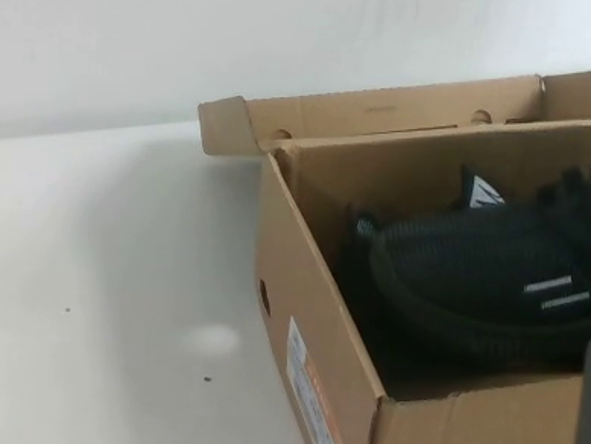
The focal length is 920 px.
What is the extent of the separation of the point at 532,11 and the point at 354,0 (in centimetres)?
18.5

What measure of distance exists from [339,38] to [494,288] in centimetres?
36.5

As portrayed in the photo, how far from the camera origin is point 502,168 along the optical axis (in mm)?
612

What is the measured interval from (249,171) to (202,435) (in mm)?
271

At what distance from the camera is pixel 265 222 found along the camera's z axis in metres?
0.573

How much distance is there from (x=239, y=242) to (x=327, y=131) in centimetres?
14.2

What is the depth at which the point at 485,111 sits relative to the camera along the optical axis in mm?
801

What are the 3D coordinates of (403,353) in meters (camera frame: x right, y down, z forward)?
(0.062, 0.075, 0.526)

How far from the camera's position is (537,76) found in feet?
2.648

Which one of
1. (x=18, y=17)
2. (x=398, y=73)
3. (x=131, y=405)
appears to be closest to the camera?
(x=131, y=405)

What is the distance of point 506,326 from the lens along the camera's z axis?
505 millimetres

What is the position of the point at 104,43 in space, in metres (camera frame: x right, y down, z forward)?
(-0.152, -0.142, 0.735)

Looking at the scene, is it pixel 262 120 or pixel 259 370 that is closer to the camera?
pixel 259 370

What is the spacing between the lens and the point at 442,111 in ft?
2.594

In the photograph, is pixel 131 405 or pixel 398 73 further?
pixel 398 73

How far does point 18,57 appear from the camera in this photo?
720 mm

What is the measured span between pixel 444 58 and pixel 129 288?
0.392 m

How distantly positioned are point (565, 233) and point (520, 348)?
0.070 metres

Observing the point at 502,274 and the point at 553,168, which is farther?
the point at 553,168

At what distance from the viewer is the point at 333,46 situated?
80.8cm

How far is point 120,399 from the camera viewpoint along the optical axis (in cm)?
55.5

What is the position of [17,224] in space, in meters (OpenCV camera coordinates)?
(-0.201, 0.002, 0.674)

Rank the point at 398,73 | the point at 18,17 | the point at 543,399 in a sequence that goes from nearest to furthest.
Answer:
the point at 543,399 < the point at 18,17 < the point at 398,73
